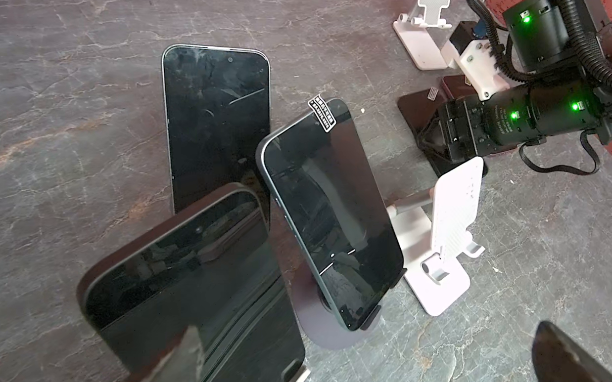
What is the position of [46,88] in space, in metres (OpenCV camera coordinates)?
(-0.247, -0.097, 0.370)

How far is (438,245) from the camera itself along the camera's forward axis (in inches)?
11.44

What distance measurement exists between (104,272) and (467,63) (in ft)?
1.215

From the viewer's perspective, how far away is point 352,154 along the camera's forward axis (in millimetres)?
226

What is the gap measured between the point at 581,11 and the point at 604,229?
0.358 meters

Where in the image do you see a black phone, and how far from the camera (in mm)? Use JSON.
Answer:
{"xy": [194, 294], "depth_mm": 164}

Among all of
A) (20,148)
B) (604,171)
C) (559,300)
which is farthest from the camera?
(604,171)

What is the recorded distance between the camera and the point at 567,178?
0.459 m

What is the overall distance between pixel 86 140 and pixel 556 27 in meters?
0.428

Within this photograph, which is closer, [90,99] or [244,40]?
[90,99]

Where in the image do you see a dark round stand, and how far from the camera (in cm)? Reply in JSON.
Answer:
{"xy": [328, 330], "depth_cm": 30.7}

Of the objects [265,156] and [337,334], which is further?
[337,334]

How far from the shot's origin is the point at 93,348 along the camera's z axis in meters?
0.278

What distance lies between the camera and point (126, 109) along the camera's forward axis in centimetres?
37.5

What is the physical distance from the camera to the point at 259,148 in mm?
193

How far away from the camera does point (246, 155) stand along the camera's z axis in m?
0.274

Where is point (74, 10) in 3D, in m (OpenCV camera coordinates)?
(-0.262, -0.198, 0.424)

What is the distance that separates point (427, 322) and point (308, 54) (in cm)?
35.6

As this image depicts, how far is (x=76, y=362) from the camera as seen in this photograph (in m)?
0.273
